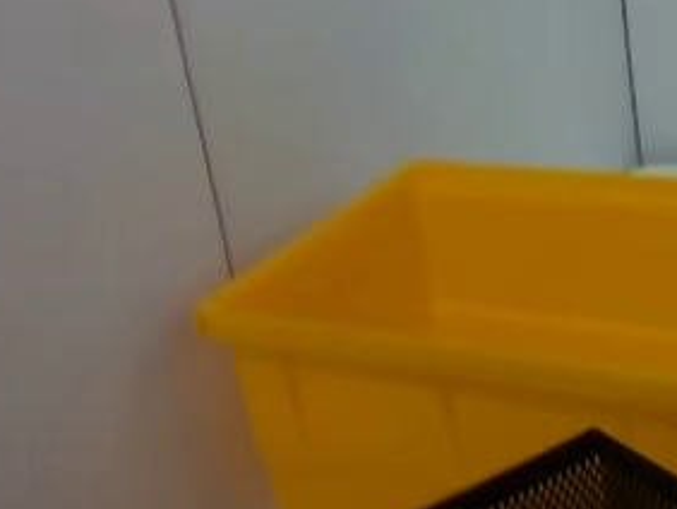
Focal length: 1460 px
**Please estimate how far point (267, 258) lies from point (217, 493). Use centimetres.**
9.3

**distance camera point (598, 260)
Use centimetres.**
54.8

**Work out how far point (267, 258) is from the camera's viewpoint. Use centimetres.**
52.0

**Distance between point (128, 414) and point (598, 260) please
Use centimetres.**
18.2

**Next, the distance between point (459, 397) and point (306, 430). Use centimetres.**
6.9

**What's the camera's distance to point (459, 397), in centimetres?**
44.7

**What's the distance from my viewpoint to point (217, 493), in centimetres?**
54.8

